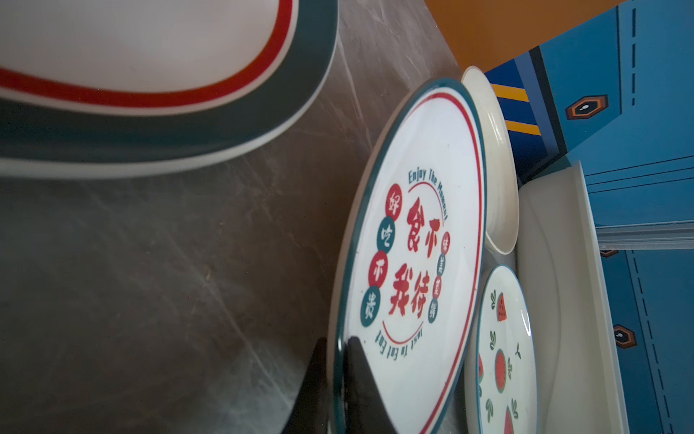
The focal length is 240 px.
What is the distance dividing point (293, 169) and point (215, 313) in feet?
0.224

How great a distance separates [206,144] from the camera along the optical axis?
75 mm

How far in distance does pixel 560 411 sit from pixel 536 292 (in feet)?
0.436

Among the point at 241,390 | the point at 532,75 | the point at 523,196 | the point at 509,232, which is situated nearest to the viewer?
the point at 241,390

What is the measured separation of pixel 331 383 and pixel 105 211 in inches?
3.32

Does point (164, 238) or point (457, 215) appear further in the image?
point (457, 215)

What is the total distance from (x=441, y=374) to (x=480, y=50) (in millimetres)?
354

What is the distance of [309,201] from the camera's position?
0.420ft

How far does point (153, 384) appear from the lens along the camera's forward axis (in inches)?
3.05

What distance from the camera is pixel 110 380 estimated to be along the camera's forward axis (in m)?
0.071

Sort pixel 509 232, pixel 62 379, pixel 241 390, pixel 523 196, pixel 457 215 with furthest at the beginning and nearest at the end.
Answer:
pixel 523 196, pixel 509 232, pixel 457 215, pixel 241 390, pixel 62 379

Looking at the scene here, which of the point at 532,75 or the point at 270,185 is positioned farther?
the point at 532,75

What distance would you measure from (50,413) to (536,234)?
1.649ft

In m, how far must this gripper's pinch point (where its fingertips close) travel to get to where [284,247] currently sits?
0.048

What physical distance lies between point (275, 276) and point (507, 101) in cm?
43.1

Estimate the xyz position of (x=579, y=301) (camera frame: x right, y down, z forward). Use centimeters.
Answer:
(31.1, 10.6, 31.2)

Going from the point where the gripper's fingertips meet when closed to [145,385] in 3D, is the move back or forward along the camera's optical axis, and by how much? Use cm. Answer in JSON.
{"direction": "back", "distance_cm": 1.8}

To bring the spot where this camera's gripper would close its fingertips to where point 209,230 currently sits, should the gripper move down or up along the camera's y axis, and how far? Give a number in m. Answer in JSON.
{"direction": "up", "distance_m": 0.045}

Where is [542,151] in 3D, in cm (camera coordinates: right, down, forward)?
(37.3, -10.5, 44.4)

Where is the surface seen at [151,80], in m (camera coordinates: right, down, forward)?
(-0.061, -0.041, 0.079)

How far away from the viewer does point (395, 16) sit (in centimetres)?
21.7

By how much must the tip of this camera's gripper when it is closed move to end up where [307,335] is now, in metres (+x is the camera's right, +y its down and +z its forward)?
(-0.014, 0.004, 0.023)

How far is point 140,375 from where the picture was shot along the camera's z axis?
0.076 m

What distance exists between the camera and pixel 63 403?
0.065 meters

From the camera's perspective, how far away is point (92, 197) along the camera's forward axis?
7.3 cm

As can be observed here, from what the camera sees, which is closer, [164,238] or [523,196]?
[164,238]

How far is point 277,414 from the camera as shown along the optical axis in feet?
0.339
